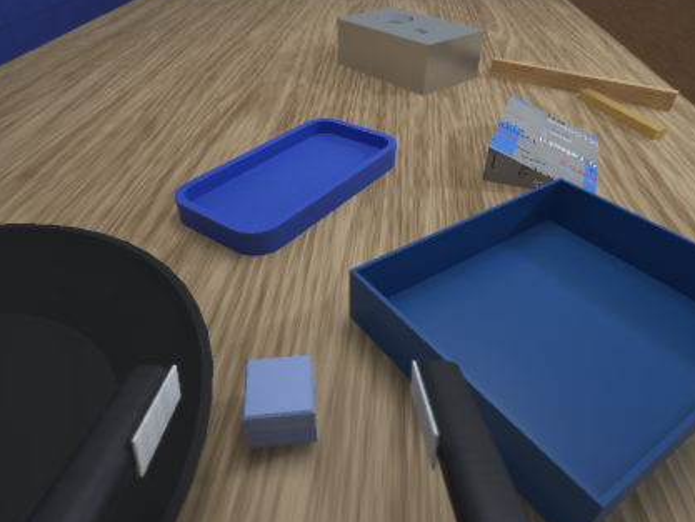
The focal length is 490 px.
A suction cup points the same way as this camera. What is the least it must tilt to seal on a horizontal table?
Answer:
51°
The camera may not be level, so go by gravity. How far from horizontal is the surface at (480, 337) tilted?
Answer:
0°
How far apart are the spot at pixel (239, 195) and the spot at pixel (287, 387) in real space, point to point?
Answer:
7.0 in
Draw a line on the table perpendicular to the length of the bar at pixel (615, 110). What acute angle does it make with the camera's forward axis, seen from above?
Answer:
74°
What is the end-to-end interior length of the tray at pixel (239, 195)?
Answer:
5.9 in
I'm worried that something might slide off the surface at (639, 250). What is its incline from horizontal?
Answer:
90°
